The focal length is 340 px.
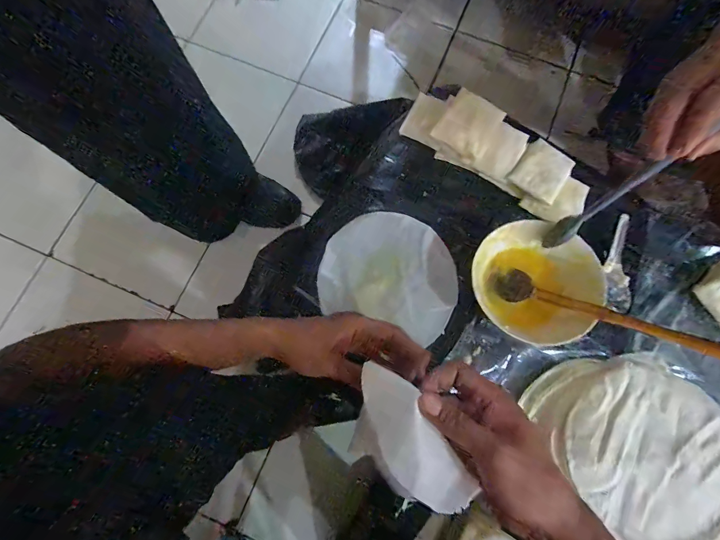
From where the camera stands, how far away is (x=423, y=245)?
0.468 metres

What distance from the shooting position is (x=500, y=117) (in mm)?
446

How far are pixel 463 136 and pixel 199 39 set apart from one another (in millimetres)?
756

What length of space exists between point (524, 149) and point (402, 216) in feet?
0.631

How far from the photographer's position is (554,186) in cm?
45.0

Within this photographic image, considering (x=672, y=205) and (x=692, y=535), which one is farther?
(x=672, y=205)

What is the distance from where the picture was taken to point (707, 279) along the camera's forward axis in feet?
1.467

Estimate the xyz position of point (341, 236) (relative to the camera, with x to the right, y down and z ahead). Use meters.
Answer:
(-0.026, -0.045, 0.466)

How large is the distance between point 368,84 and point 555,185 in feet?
1.807

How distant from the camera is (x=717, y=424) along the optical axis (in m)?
0.397

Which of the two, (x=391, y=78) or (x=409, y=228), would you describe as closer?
(x=409, y=228)

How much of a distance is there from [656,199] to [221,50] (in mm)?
970

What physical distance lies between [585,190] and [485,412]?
0.377 meters

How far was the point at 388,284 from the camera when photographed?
45.2cm

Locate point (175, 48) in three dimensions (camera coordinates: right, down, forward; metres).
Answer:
(-0.267, -0.321, 0.489)

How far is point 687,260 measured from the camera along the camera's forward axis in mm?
452

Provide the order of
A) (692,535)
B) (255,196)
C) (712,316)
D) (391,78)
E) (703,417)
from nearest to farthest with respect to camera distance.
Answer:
(692,535) → (703,417) → (712,316) → (255,196) → (391,78)

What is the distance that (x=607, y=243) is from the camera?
18.35 inches

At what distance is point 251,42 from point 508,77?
65.7 cm

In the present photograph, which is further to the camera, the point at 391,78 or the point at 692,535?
the point at 391,78

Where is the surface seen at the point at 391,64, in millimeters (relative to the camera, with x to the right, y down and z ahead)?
(76, -495, 812)

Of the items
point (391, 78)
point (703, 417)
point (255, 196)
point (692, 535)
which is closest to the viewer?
point (692, 535)

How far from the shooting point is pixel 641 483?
0.370m
